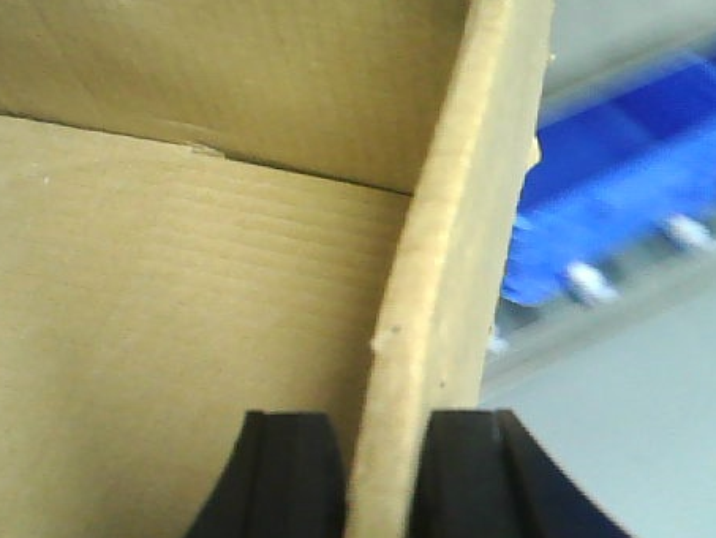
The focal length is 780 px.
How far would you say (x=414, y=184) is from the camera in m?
0.330

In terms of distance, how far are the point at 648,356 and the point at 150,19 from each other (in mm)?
1128

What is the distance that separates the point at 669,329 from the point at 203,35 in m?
1.139

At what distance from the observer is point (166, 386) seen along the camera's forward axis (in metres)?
0.306

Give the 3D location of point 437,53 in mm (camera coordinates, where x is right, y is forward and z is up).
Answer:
(26, 258, 72)

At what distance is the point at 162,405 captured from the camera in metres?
0.303

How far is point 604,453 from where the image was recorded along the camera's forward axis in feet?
3.939

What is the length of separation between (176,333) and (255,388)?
0.141ft

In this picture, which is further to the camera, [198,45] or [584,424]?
[584,424]

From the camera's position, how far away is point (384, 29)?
25.4 centimetres

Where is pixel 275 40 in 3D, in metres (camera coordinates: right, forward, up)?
(-0.029, 0.277, 0.081)

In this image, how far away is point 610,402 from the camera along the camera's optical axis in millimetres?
1228

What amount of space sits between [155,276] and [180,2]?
11.5 centimetres

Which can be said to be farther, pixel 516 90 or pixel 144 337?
pixel 144 337

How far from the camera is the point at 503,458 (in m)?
0.097

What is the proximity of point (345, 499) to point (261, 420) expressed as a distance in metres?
0.019

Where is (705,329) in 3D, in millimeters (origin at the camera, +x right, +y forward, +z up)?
(560, 1261, -98)

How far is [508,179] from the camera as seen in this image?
0.186 metres

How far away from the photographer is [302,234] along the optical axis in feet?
1.086

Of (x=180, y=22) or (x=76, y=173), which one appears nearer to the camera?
(x=180, y=22)

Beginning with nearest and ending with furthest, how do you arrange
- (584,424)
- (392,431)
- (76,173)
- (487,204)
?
(392,431)
(487,204)
(76,173)
(584,424)

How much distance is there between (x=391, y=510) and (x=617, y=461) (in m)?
1.187

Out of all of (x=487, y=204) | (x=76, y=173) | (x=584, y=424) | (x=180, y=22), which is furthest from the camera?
(x=584, y=424)
